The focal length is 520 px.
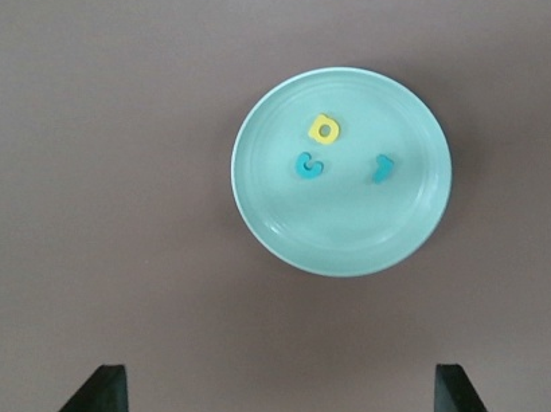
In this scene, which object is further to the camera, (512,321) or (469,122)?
(512,321)

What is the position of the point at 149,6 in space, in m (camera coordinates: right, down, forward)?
(-0.110, -0.176, 0.456)

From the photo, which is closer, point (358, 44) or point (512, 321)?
point (358, 44)

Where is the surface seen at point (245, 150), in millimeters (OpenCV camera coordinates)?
(-27, -50, 471)

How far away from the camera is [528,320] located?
0.519 m

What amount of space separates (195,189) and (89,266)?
14.5cm

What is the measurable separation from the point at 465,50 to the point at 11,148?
43.6cm

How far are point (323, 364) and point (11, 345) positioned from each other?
344mm

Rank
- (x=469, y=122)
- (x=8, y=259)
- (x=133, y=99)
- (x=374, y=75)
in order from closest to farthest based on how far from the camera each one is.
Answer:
(x=374, y=75), (x=469, y=122), (x=133, y=99), (x=8, y=259)

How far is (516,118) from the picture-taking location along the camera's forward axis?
17.77 inches

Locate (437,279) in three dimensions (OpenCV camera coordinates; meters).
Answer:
(0.163, 0.074, 0.515)

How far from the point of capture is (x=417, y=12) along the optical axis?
0.430 meters

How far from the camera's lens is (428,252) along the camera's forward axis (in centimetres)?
50.7

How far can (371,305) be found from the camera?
21.01 inches

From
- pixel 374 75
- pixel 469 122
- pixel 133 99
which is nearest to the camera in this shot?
pixel 374 75

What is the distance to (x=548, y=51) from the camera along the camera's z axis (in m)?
0.428

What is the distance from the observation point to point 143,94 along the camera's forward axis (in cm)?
48.5

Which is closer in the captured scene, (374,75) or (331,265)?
(374,75)

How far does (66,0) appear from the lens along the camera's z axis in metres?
0.463

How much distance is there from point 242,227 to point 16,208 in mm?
229

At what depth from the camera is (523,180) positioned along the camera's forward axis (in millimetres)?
470

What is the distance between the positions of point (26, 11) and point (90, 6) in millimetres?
60

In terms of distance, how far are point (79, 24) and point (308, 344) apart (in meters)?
0.384
